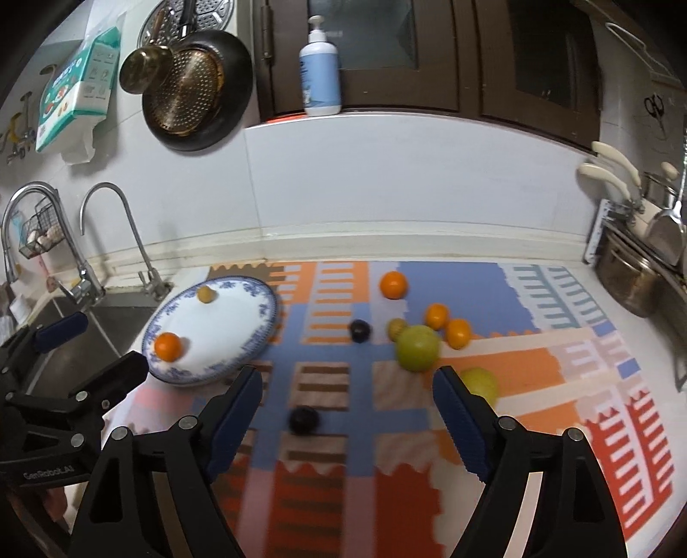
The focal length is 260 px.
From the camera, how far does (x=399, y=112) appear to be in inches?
14.20

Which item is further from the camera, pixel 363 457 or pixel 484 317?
pixel 484 317

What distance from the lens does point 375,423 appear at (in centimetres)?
22.5

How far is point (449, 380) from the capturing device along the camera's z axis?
0.10 metres

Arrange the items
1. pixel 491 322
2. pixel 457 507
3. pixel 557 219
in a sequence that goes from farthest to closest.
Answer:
pixel 557 219 → pixel 491 322 → pixel 457 507

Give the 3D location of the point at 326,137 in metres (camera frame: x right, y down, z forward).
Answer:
(-0.033, -0.245, 0.358)

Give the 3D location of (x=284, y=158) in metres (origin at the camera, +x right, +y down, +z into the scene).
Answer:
(-0.102, -0.221, 0.378)

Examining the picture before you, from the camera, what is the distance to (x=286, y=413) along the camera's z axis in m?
0.24

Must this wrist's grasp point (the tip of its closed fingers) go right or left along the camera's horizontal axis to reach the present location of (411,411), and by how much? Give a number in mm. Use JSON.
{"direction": "right", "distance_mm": 60}

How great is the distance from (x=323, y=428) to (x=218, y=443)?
17.8 centimetres

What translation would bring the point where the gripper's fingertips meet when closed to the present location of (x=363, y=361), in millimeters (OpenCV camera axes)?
(16, 37, 158)

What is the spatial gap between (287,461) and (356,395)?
0.10 meters

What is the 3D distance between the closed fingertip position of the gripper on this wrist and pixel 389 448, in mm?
129

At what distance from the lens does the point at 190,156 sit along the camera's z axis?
36.4 cm

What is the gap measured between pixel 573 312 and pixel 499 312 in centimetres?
15.3

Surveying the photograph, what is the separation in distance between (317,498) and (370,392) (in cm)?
11.8

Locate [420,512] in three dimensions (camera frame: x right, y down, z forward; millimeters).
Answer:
(58, 173, 153)

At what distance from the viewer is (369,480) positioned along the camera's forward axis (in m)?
0.18

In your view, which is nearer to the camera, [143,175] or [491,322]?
[491,322]

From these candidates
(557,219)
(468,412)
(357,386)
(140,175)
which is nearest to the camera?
(468,412)

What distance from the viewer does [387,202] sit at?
42.4cm

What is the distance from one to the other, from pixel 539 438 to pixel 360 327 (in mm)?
245

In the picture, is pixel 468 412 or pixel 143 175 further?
pixel 143 175

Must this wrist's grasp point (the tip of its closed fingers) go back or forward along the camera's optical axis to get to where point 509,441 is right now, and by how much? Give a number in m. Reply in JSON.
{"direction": "back", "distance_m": 0.070}

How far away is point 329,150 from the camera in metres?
0.37

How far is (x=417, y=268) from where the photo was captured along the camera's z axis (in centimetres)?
42.3

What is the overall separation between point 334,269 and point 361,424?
0.27 metres
